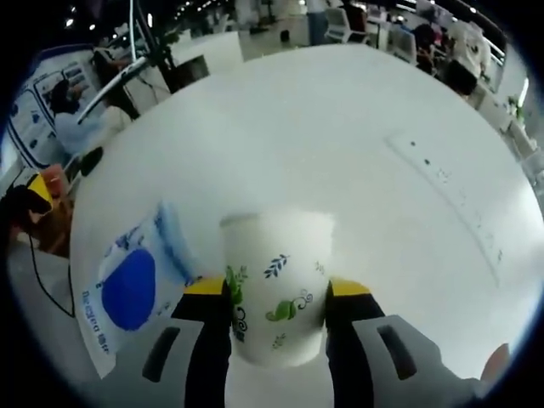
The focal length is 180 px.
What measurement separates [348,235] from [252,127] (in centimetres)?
18.4

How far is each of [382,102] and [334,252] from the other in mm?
279

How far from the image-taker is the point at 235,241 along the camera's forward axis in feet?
0.277

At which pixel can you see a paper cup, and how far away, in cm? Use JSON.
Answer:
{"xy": [276, 286], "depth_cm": 7.4}

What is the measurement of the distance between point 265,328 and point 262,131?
0.217m

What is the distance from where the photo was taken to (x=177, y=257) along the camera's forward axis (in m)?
0.140

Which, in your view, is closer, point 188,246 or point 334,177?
point 188,246

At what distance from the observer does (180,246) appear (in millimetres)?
151

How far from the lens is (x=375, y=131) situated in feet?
0.677

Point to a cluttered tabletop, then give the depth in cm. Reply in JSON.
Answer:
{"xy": [409, 110], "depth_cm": 23.1}

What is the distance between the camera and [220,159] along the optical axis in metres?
0.207

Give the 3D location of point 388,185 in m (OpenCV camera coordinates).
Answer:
(0.120, -0.016, 0.164)

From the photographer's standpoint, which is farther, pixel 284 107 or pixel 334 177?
pixel 284 107

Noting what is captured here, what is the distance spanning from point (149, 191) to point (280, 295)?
0.220 metres

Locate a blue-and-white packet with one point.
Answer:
(128, 286)

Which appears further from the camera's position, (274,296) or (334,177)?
(334,177)

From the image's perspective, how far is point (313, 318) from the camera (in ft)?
0.249

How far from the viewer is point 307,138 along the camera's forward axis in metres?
0.208

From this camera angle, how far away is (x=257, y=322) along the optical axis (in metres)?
0.072

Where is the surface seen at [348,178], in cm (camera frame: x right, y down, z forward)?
(7.4, -2.3, 17.4)
